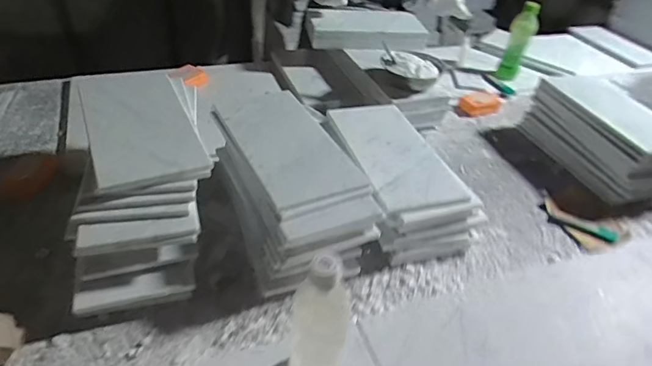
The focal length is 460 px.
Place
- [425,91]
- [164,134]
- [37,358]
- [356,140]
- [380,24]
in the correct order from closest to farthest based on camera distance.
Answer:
[37,358] → [164,134] → [356,140] → [425,91] → [380,24]

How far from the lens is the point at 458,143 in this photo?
104.4cm

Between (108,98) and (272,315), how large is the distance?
1.514 ft

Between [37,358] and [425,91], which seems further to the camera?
[425,91]

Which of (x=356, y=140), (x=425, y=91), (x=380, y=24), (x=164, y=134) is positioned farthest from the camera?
(x=380, y=24)

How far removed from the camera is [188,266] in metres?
0.646

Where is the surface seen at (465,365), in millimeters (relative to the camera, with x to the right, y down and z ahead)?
(188, 245, 616)

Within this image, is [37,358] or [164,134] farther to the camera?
[164,134]

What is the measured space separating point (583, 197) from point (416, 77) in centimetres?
42.4

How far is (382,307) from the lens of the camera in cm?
67.1

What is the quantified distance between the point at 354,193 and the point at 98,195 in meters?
0.350

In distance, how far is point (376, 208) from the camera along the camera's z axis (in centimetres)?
67.5

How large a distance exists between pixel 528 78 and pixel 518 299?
2.955 feet

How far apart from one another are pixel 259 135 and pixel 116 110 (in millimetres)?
236

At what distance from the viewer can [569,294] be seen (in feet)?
2.377

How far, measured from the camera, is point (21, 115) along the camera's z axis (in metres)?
1.009

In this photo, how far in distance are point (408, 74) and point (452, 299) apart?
1.731 feet

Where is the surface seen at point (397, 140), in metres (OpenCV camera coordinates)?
(0.133, -0.079, 0.846)

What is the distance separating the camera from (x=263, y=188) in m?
0.655

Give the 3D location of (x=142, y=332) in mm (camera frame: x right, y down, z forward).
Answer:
(-244, 199, 607)

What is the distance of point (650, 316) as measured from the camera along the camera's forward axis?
697 mm

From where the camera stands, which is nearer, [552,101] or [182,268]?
[182,268]

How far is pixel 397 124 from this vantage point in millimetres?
904
